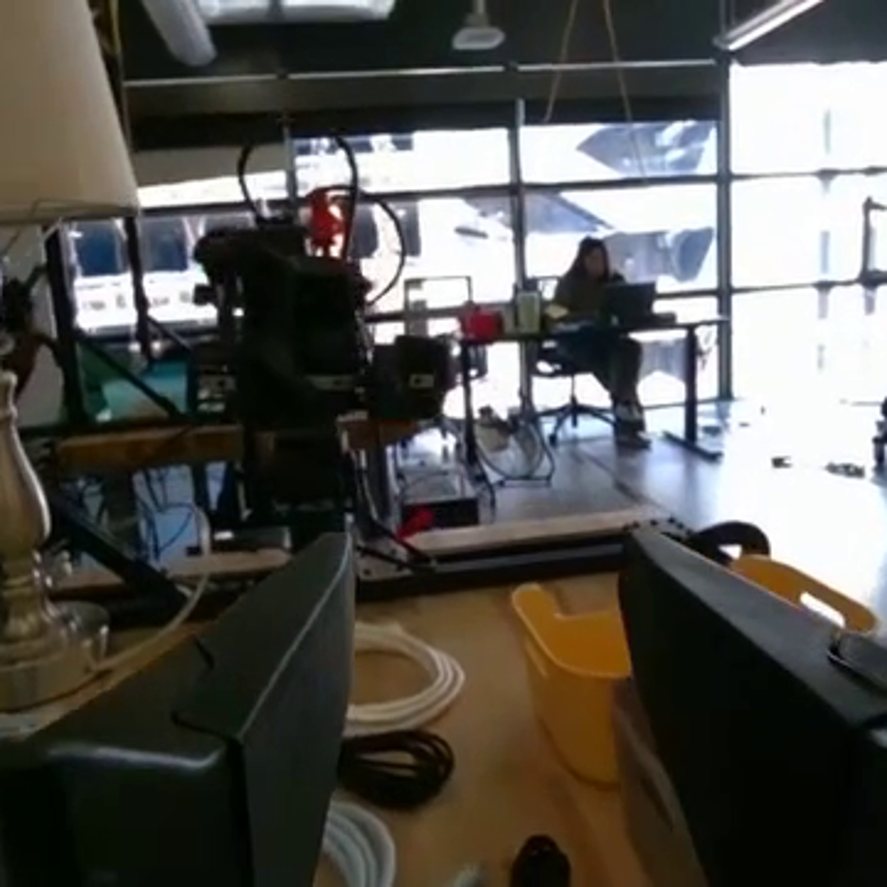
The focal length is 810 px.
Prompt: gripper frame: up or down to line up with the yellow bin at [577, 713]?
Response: down

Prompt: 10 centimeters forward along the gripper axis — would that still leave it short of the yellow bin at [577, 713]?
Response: Yes

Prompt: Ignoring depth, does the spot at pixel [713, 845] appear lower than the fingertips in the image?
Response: Yes

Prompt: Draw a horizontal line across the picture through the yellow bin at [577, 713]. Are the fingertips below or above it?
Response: Above

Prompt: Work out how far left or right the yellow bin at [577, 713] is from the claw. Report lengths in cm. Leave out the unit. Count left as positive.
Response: -7.3

